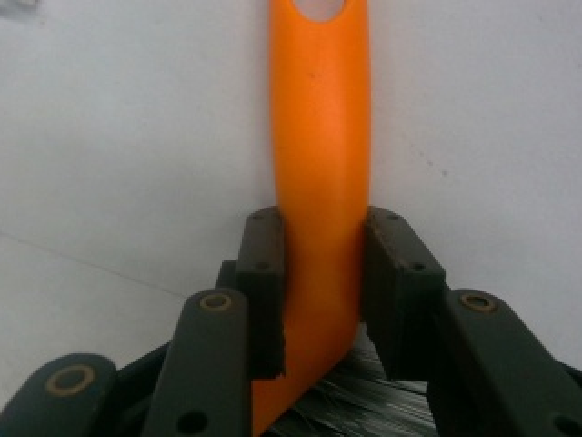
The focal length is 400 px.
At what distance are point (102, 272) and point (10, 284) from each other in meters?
0.03

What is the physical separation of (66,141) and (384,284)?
9.2 cm

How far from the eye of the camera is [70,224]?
109mm

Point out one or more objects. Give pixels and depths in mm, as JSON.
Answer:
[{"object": "hand brush", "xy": [321, 137], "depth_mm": 83}]

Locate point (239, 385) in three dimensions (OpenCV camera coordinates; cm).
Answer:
(-0.7, 2.2, 5.2)

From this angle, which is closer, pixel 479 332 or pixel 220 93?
pixel 479 332

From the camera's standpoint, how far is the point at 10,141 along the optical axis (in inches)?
4.23

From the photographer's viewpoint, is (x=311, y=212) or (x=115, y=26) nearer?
(x=311, y=212)

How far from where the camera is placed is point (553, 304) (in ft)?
0.36

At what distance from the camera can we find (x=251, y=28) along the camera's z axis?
0.11 metres

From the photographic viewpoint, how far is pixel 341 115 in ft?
0.27

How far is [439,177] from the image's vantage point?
4.24 inches

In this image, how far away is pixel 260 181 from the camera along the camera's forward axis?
108 millimetres

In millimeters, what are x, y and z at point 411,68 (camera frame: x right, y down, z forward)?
(32, -40, 106)

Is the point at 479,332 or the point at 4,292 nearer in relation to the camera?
the point at 479,332

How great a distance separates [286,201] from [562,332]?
8.6 centimetres

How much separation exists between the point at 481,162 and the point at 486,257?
0.03 metres

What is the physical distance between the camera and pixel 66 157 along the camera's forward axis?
0.353 ft
